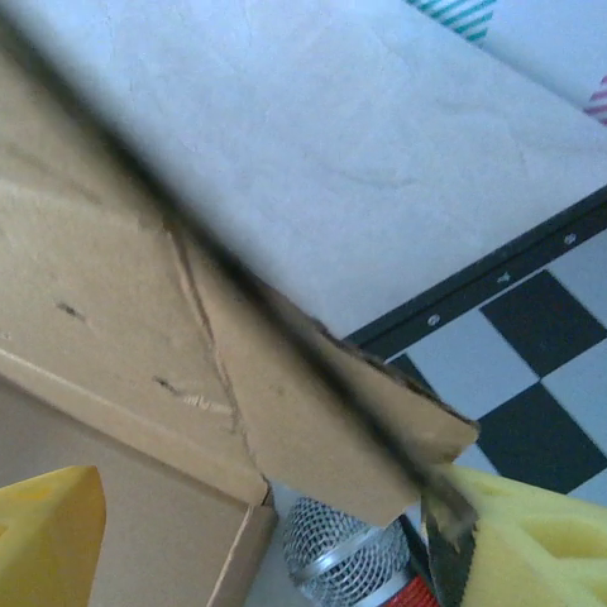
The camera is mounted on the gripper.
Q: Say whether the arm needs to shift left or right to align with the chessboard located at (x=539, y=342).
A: To reach the chessboard located at (x=539, y=342), the hand has to go right.
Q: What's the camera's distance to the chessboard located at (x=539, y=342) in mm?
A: The chessboard located at (x=539, y=342) sits 216 millimeters from the camera.
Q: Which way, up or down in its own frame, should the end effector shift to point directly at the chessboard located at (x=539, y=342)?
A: For pointing at the chessboard located at (x=539, y=342), the required vertical shift in the tool frame is down.
